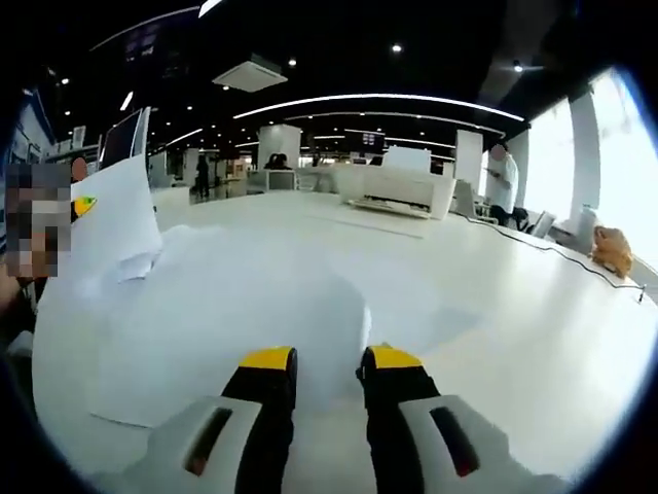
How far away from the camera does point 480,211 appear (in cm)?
213.7

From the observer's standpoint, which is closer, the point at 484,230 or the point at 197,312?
the point at 197,312

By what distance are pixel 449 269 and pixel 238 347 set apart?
0.889ft

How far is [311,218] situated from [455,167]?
5.33 metres

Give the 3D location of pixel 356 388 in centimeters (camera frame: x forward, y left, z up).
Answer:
(9.9, -1.4, -7.4)

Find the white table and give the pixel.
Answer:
[535, 350]

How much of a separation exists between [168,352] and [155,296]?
0.08m

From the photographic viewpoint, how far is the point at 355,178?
73.2cm

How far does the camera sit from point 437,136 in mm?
4535

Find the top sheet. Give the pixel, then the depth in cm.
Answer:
(362, 322), 15.6 cm

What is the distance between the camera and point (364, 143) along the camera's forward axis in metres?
2.92

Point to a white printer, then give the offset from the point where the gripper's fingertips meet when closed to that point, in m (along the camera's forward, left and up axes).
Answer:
(395, 188), offset (0.573, -0.215, 0.264)

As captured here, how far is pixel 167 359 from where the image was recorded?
0.09 meters

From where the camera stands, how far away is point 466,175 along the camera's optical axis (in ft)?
14.07

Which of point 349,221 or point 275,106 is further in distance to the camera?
point 275,106

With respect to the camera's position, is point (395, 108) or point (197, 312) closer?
point (197, 312)

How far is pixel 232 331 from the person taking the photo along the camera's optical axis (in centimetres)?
13.1

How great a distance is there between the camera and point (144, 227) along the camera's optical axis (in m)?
0.19

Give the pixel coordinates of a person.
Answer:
(503,180)

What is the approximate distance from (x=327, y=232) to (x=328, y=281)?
0.634 ft

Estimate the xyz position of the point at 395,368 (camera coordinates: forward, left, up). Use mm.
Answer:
(80, -28, -51)
